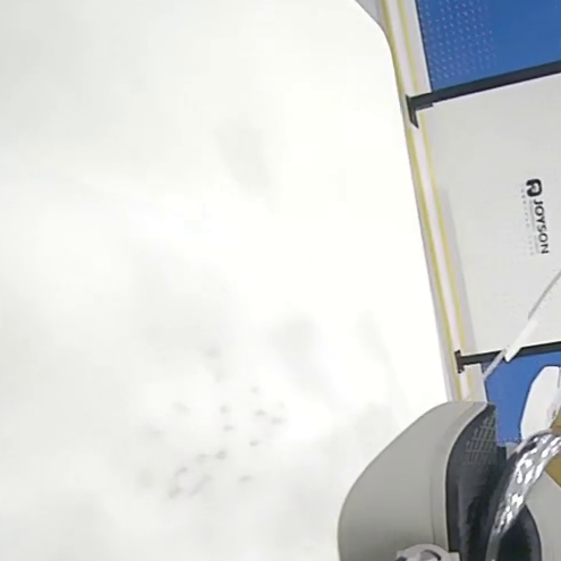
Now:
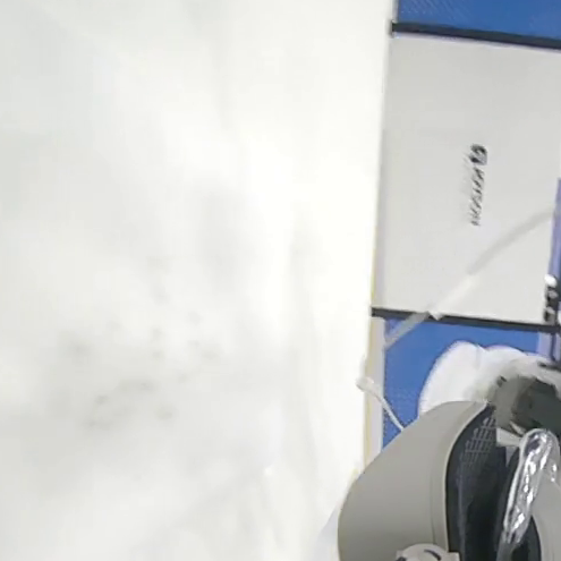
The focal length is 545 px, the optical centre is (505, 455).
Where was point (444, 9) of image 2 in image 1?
[472, 64]
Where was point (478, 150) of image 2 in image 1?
[533, 182]
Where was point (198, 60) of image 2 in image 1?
[214, 180]
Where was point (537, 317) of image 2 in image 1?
out of view
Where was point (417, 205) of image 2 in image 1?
[490, 250]
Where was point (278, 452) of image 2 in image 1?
hidden
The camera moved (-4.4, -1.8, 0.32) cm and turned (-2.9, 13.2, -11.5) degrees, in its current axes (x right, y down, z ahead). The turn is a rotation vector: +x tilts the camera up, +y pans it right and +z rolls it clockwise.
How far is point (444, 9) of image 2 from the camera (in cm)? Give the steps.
In image 1: (472, 64)
Lens distortion: too large to triangulate
Depth by eye ≈ 249.7 cm
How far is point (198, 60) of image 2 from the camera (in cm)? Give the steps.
In image 1: (214, 180)
Lens distortion: too large to triangulate
Depth by eye ≈ 23.2 cm
